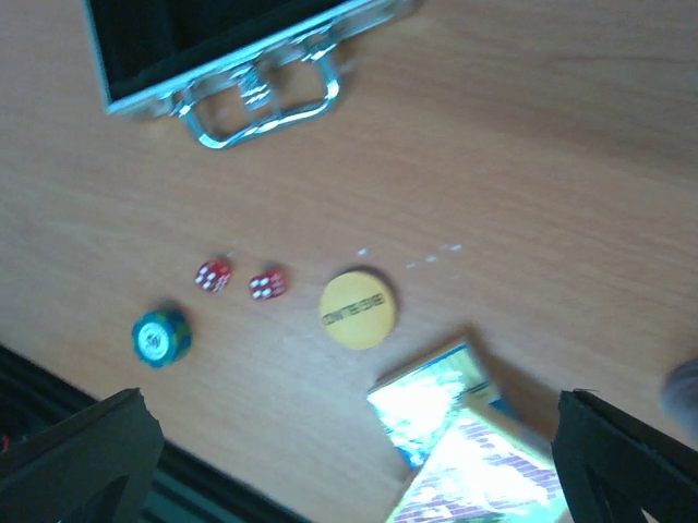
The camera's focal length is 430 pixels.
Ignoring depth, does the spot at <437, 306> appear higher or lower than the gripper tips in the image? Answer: Higher
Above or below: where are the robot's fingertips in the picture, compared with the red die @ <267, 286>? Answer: Below
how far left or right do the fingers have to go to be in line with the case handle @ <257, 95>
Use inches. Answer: left: 2.3
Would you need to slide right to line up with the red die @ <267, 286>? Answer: No
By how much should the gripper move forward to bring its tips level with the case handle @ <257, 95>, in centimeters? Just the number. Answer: 20.0
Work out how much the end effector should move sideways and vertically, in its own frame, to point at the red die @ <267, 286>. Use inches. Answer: left: 2.2; down: 2.3
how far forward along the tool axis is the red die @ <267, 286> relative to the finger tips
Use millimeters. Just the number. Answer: 164
